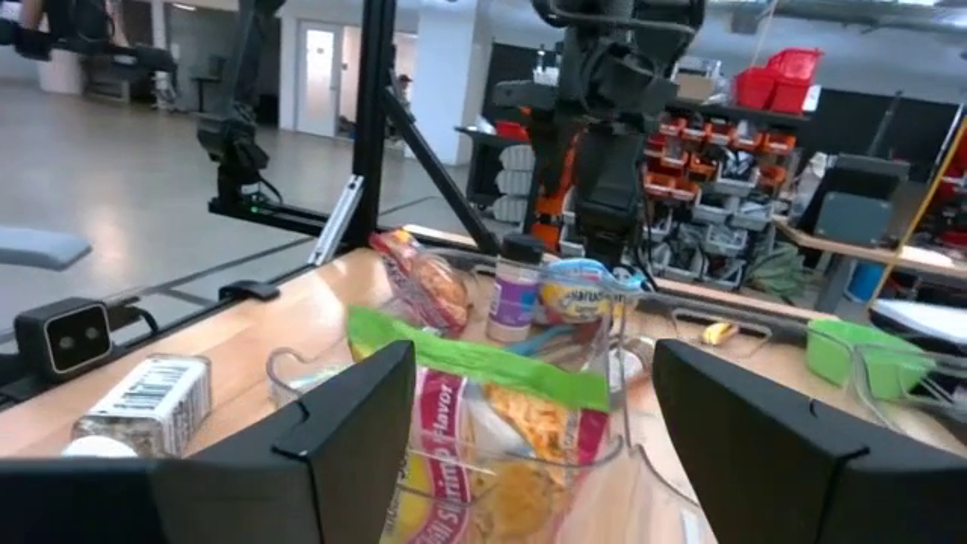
The approach-axis offset between the TCP and the purple label is 36 cm.
The gap between the jaw tips and the snack packet @ [428, 281] is about 38 cm.
